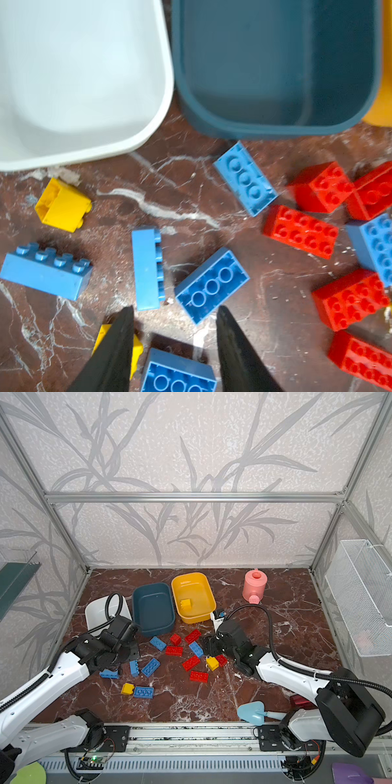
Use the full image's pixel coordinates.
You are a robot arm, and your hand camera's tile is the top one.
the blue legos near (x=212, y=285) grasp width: 4 cm
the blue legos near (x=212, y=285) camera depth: 20 cm
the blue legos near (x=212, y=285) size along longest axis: 6 cm
